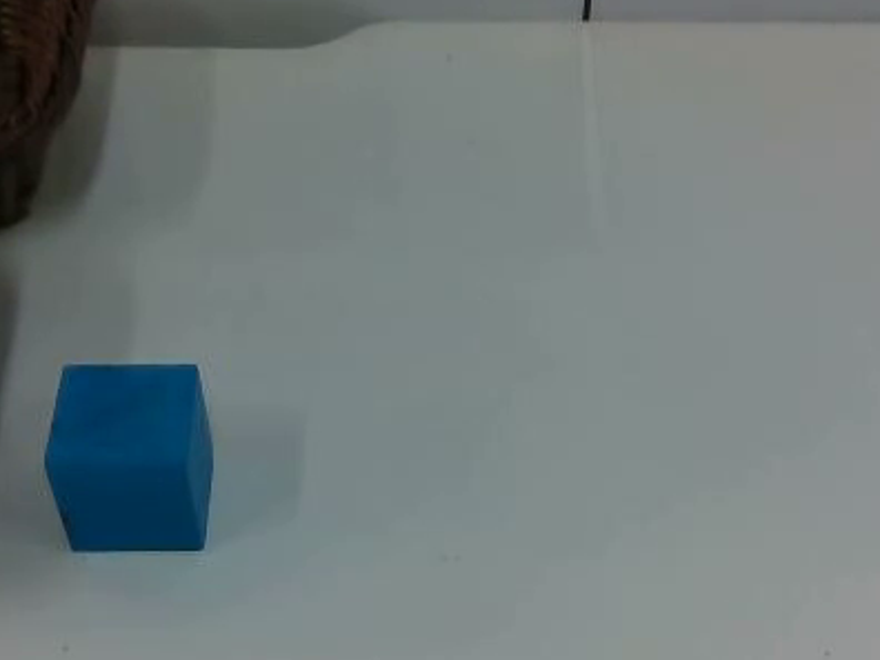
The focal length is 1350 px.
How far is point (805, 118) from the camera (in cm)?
67.3
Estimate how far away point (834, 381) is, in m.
0.555
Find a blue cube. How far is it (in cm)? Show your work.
Pixel: (130, 438)
Edge pixels: (128, 365), (128, 549)
Span in pixels = 549 - 365 = 184 px
True span ≈ 6.7 cm
Depth = focal length × true span / span in pixels = 1350 × 6.7 / 184 = 49.2 cm
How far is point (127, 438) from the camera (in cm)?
46.8
